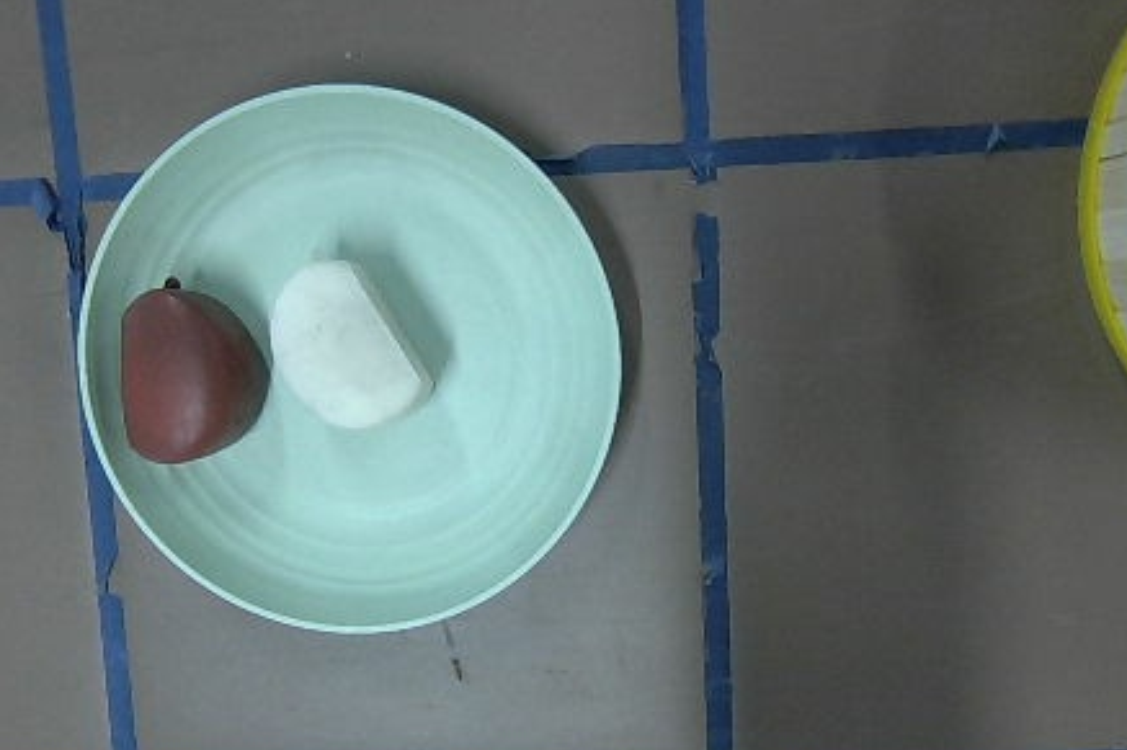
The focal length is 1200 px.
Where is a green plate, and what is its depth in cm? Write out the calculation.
Location: (393, 527)
Edges: (155, 164), (543, 552)
Span in the image = √((543 - 155)² + (552 - 164)²) = 549 px
Actual span ≈ 19.9 cm
Distance from the camera = focal length × actual span / span in the image = 1200 × 19.9 / 549 = 43.5 cm
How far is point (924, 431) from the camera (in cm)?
45.2
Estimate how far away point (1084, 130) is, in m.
0.433
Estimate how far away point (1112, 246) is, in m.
0.408
